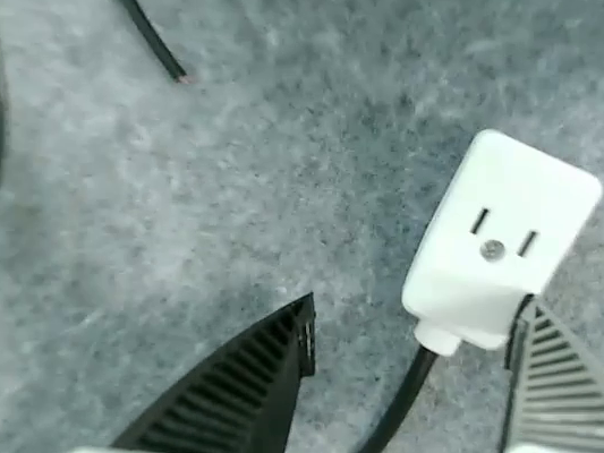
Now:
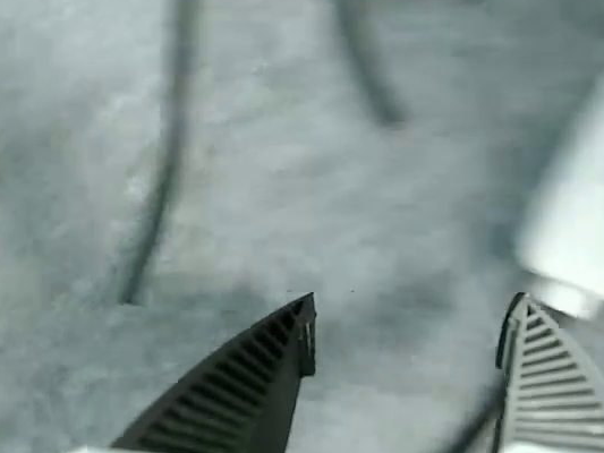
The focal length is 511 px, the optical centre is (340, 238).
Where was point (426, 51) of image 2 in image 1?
[193, 8]
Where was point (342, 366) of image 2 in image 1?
[180, 323]
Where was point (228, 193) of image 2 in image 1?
[44, 171]
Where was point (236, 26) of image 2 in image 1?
[25, 14]
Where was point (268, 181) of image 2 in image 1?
[78, 154]
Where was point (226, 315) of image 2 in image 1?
[65, 291]
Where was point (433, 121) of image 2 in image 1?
[213, 73]
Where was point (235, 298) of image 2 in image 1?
[70, 273]
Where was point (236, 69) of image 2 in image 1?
[31, 53]
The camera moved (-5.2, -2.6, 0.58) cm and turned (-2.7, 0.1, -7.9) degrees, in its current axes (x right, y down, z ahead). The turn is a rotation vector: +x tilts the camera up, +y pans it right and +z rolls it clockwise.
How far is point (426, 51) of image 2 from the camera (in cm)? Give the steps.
Same point in image 1: (193, 8)
Lens distortion: small
With the camera's turn undone = (193, 8) rotated by (2.7, -0.1, 7.9) degrees = (224, -40)
Disparity in x = 224 - 426 = -202 px
Pixels from centre = 224 - 340 = -116 px
Depth = (focal length * move right - pixels from centre * move ahead) / disparity = (511 * (-5.2) - (-116) * 0.58) / (-202) = (-2657.2 - (-67.28)) / (-202) = -2589.92 / (-202) = 12.8 cm
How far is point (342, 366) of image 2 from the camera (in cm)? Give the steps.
Same point in image 1: (180, 323)
Lens distortion: small
With the camera's turn undone = (180, 323) rotated by (2.7, -0.1, 7.9) degrees = (171, 276)
Disparity in x = 171 - 342 = -171 px
Pixels from centre = 171 - 340 = -169 px
Depth = (focal length * move right - pixels from centre * move ahead) / disparity = (511 * (-5.2) - (-169) * 0.58) / (-171) = (-2657.2 - (-98.02)) / (-171) = -2559.18 / (-171) = 15.0 cm
